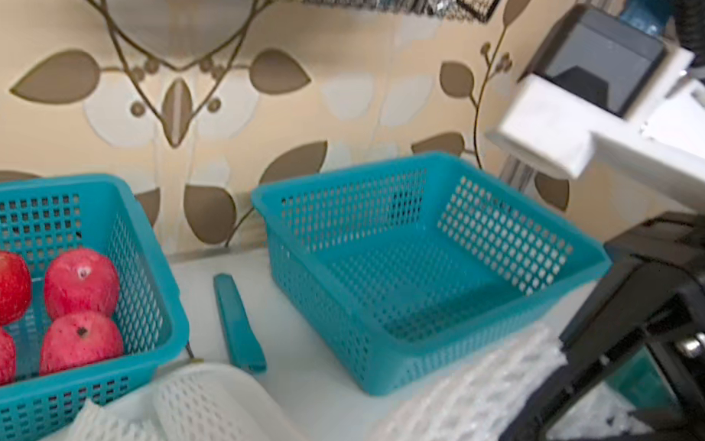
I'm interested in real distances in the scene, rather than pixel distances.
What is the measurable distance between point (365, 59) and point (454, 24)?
134 mm

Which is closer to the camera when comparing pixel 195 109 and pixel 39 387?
pixel 39 387

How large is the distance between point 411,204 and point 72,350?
0.508 m

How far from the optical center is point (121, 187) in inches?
19.90

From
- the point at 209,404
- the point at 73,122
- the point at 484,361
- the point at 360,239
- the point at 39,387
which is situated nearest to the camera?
the point at 484,361

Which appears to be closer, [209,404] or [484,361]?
[484,361]

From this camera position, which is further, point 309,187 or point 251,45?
point 309,187

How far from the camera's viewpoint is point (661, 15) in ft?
0.658

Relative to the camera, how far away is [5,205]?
45.6 cm

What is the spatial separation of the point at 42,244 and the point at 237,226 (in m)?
0.248

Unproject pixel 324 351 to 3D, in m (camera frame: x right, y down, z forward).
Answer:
(-0.034, 0.129, 0.547)

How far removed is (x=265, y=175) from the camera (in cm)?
65.3

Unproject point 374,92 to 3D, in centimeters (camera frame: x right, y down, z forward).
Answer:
(2.1, -15.6, 68.5)

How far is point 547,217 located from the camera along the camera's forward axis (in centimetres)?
68.7

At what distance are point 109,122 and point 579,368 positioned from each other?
18.40 inches

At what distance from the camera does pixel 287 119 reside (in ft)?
2.063

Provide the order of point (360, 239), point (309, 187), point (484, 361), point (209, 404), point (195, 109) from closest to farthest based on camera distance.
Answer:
point (484, 361)
point (209, 404)
point (195, 109)
point (309, 187)
point (360, 239)

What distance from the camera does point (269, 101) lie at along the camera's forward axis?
0.600m

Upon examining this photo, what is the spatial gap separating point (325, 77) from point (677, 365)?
496mm

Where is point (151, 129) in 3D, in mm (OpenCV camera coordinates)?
(-223, -94, 531)

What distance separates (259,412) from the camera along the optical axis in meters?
0.400

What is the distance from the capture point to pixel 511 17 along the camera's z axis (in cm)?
75.8
